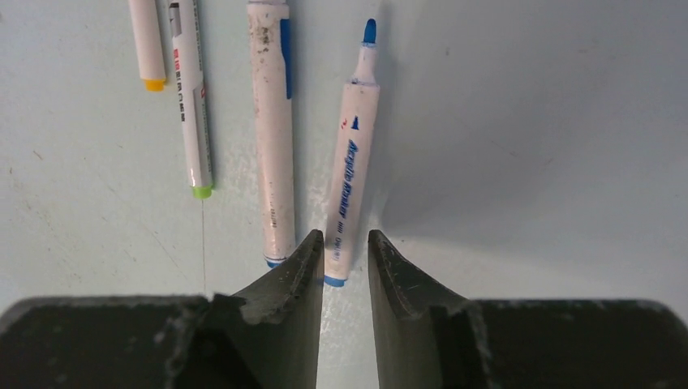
Q1. How far past the fingertips, in the pointing direction, is the yellow cap at (153,84), in mm?
A1. about 53 millimeters

Q2. Does the extended centerline of the gripper come within 40 millimeters of the yellow cap at (153,84)? Reply YES or NO.
A2. NO

Q3. From the wrist camera view, how far is the green cap at (201,190) from the fingertips, in mm?
A3. about 74 millimeters

